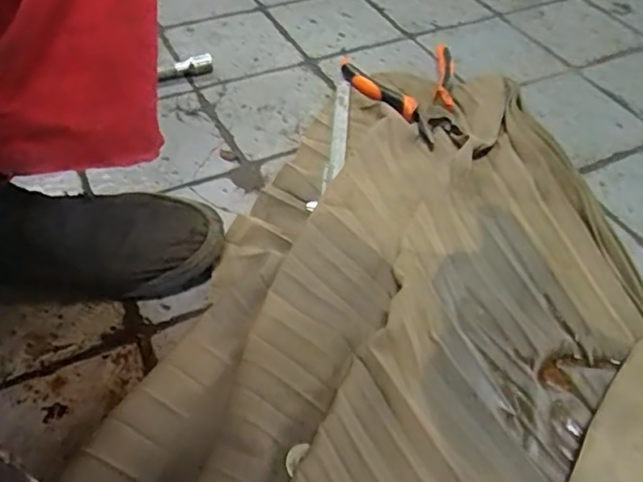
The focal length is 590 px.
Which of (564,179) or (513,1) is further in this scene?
(513,1)

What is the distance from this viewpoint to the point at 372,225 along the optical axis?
53.8 centimetres

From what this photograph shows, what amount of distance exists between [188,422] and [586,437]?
277mm

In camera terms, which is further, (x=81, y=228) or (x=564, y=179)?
(x=564, y=179)

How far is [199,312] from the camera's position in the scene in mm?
489

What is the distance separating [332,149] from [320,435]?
33.0 cm

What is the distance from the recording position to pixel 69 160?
42.0 centimetres

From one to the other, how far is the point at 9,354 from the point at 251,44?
49.7cm

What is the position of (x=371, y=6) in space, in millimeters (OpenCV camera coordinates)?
(72, -341, 857)

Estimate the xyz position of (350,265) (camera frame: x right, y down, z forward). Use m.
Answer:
(0.025, 0.021, 0.508)

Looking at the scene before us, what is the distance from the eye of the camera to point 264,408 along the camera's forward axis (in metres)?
0.414

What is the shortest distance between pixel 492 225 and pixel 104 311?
35.7 cm

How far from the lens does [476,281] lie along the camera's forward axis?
51.4cm

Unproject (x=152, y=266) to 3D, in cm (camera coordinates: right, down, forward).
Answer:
(-13.3, 2.0, 46.2)

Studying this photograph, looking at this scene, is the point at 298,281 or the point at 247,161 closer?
the point at 298,281

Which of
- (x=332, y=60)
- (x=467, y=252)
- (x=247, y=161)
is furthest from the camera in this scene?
(x=332, y=60)

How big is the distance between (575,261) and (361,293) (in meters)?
0.192

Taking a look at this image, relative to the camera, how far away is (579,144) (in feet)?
2.091

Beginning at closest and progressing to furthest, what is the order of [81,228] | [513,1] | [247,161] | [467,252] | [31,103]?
[31,103] < [81,228] < [467,252] < [247,161] < [513,1]

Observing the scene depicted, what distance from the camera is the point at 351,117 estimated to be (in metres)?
0.664

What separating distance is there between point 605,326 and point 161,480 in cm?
35.7

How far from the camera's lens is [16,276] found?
458 mm

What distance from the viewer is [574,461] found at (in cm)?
40.3
